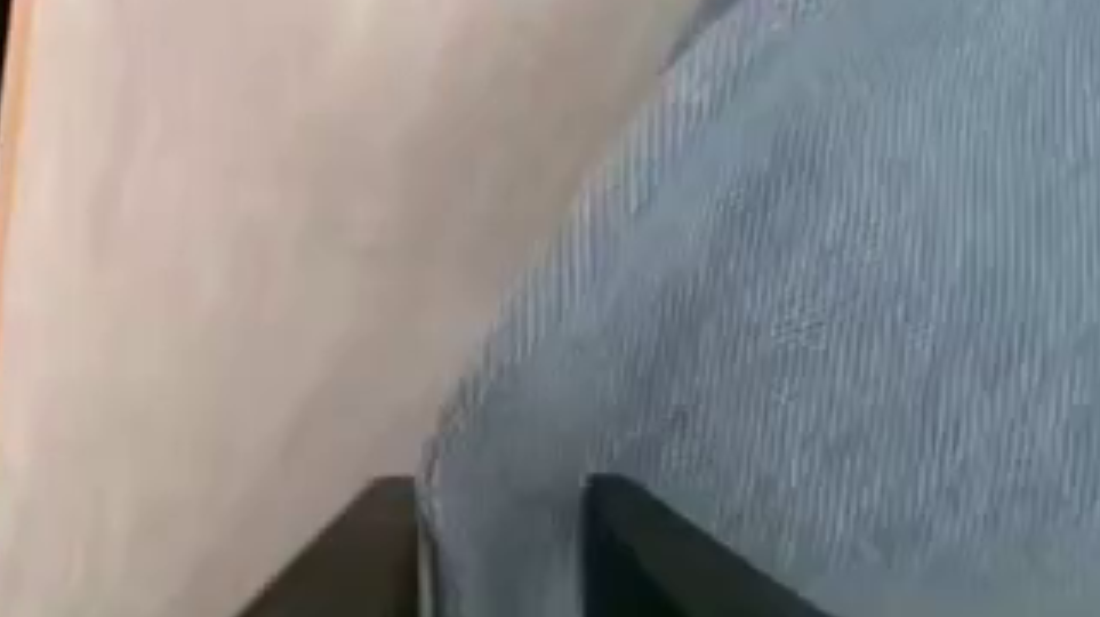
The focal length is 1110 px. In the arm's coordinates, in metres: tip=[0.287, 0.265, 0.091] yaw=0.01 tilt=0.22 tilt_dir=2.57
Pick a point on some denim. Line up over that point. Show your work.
Denim: at (1074, 234)
Going straight down, the gripper lands at: (546, 330)
Error right in the picture: about 0.062 m
Error up in the picture: about 0.026 m
Picture right, in the arm's axes = (cos(yaw), sin(yaw)) = (cos(0.01), sin(0.01)) = (1.000, 0.010)
Picture up, in the arm's axes = (-sin(yaw), cos(yaw)) = (-0.010, 1.000)
Move = error right * picture right + error up * picture up = 0.062 * (1.000, 0.010) + 0.026 * (-0.010, 1.000) = (0.062, 0.027) m
Target = tip + move = (0.287, 0.265) + (0.062, 0.027) = (0.349, 0.292) m
Distance to move = sqrt(0.062^2 + 0.027^2) = 0.068 m
Lined up to begin with (within 0.02 m)? 0.068 >= 0.02, so no
